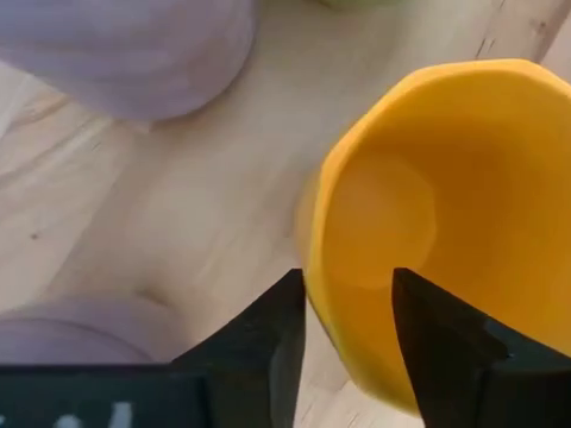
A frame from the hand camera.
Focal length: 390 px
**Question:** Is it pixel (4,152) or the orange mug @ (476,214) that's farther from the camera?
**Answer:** Pixel (4,152).

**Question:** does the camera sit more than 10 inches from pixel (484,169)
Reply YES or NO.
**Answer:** NO.

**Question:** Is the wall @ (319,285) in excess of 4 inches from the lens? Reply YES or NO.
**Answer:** NO.

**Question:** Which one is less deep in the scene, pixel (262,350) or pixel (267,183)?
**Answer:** Pixel (262,350).

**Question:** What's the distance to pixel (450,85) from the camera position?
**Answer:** 3.5 inches.

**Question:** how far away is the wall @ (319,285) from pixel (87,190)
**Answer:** 5.1 inches.

